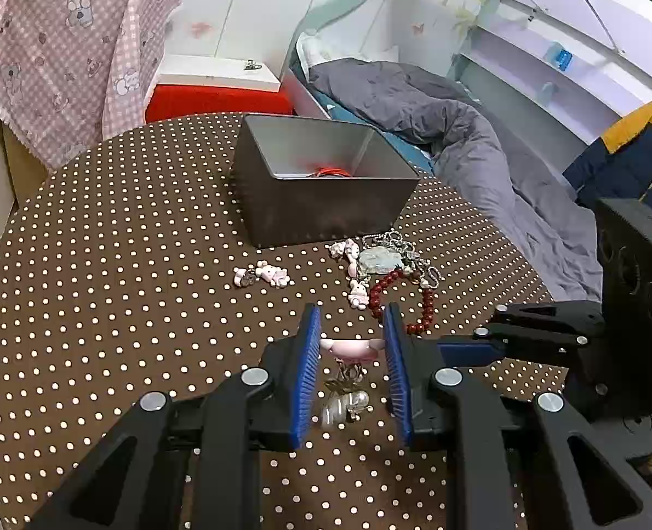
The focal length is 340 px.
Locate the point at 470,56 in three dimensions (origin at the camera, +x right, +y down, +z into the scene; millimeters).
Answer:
(928, -1345, 1747)

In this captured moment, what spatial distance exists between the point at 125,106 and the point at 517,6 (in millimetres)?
2235

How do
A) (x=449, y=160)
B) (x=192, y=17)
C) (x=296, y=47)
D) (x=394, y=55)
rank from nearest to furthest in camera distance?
(x=449, y=160)
(x=192, y=17)
(x=296, y=47)
(x=394, y=55)

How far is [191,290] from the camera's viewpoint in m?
0.216

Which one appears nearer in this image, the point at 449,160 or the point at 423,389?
the point at 423,389

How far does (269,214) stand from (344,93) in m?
1.241

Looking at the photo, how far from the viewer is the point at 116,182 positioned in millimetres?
250

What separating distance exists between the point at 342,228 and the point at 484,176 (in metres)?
0.755

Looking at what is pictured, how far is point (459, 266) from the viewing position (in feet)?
1.091

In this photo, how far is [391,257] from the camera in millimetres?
294

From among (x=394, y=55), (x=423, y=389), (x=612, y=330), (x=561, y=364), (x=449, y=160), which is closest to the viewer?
(x=423, y=389)

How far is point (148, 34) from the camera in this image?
0.872m

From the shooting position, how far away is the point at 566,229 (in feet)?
3.139

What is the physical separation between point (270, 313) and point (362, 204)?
0.118 meters

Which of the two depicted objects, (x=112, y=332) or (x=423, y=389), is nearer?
(x=423, y=389)

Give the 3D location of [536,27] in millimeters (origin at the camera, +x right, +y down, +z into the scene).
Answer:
(1243, -1395, 1348)

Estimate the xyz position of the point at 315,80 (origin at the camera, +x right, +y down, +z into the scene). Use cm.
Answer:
(-5.8, -80.7, 133.6)

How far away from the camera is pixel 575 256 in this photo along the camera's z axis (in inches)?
34.18

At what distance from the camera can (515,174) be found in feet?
3.796

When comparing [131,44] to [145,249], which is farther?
[131,44]

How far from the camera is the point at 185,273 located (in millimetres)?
223

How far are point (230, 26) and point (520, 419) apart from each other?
1762 millimetres
